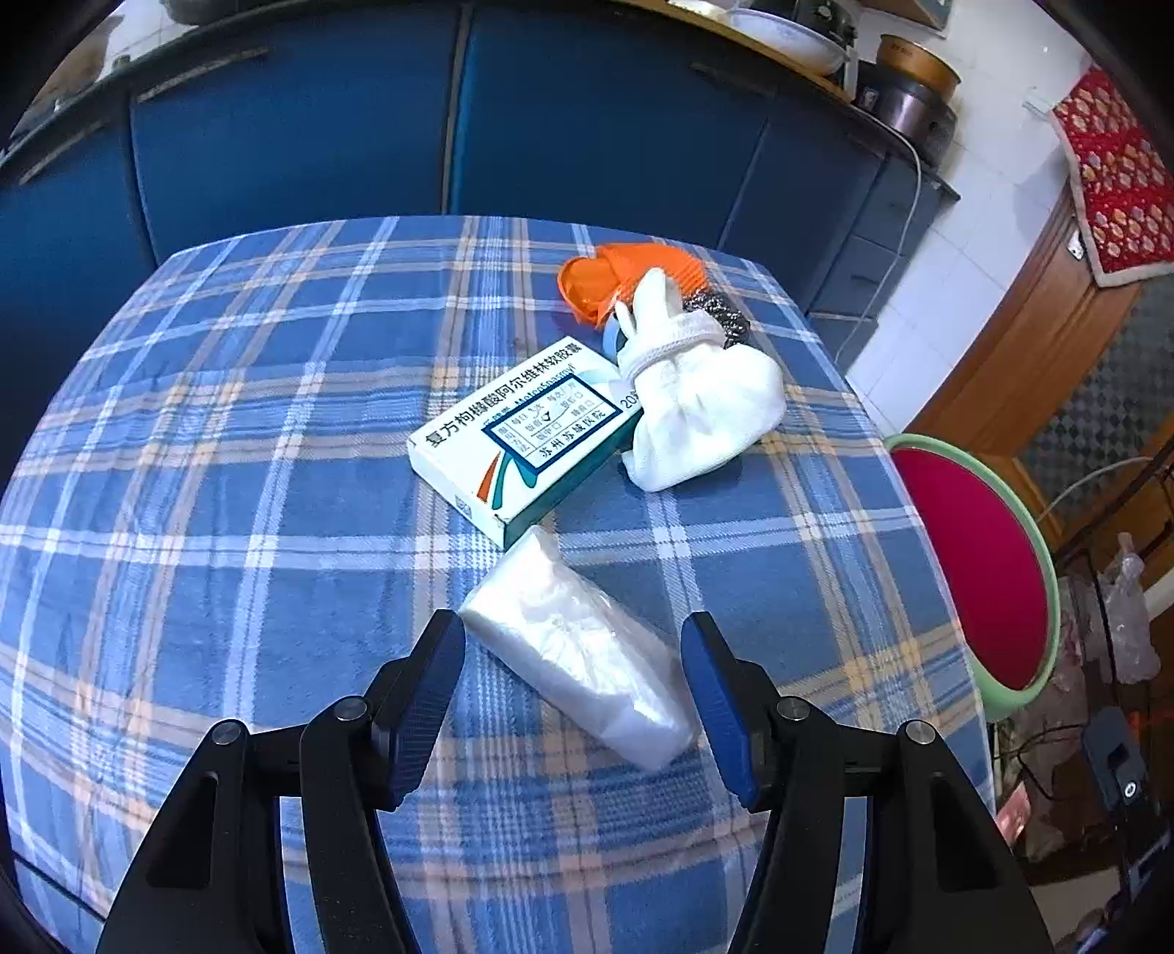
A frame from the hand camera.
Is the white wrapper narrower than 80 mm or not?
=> Yep.
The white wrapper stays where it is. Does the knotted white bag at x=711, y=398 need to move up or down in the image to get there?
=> Down.
